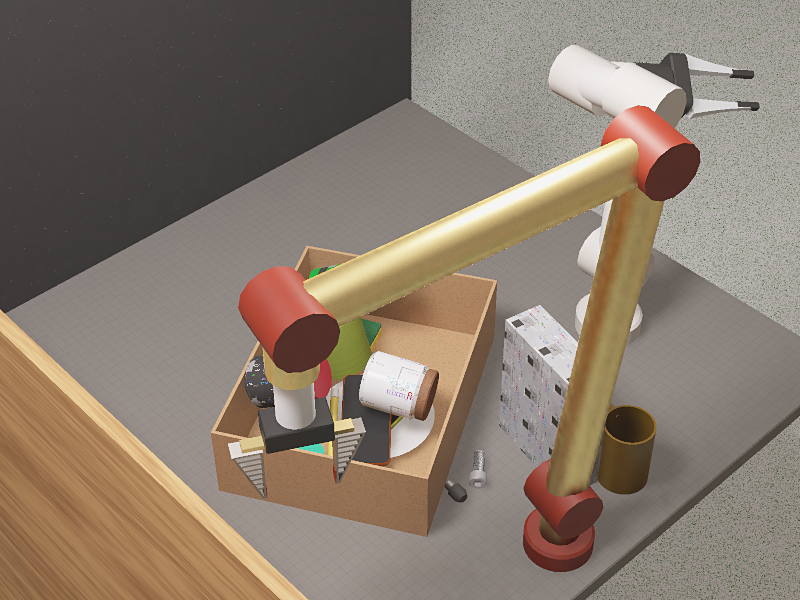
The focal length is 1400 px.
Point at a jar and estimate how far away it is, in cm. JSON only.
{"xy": [398, 386], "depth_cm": 193.9}
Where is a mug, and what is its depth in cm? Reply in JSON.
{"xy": [626, 458], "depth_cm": 189.1}
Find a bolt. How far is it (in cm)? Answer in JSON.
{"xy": [478, 470], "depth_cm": 194.3}
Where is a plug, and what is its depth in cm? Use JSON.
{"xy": [456, 491], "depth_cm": 192.2}
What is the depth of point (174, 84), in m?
2.226
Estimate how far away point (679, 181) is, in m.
1.467
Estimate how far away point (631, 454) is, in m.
1.885
